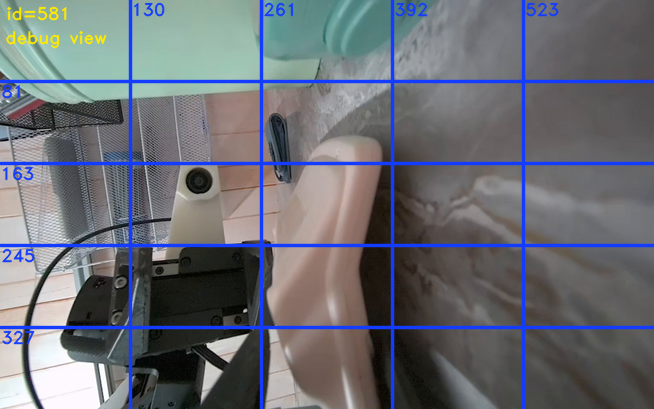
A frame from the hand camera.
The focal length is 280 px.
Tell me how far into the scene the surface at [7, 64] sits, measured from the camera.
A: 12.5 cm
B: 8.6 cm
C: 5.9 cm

A

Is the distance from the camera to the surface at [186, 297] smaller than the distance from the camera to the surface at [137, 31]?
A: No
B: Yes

A

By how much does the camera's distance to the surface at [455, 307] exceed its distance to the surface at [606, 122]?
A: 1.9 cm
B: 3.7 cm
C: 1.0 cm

B

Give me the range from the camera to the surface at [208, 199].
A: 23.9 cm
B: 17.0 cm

A

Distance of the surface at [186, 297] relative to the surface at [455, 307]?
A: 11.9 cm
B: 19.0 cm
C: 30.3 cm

B

